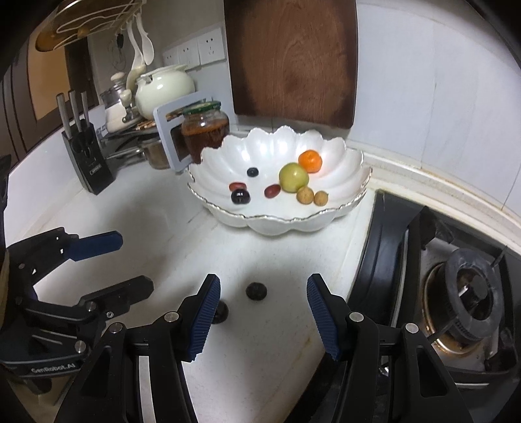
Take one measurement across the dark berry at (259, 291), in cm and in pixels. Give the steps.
Real size ≈ 2.4 cm
Opposite edges: (245, 291), (267, 291)
Size in pixels = 267 − 245 = 22 px
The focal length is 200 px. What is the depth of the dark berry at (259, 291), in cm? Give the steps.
Depth = focal length × real size / size in pixels = 200 × 2.4 / 22 = 21.8 cm
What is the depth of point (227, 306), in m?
0.205
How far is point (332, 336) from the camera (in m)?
0.071
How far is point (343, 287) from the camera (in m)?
0.207
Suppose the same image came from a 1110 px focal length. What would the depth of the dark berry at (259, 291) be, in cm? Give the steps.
Depth = focal length × real size / size in pixels = 1110 × 2.4 / 22 = 121.1 cm
